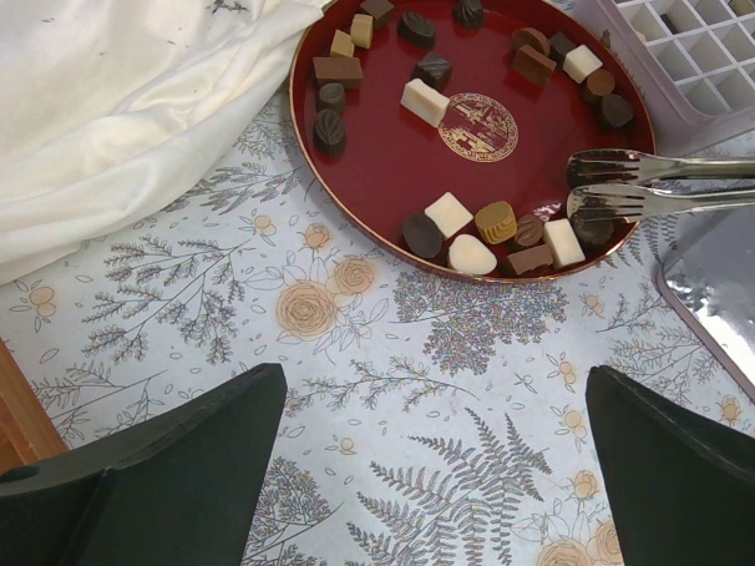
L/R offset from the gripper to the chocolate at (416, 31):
0.9 inches left
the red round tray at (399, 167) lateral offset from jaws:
1.3 inches left
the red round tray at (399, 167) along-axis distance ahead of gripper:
10.4 inches
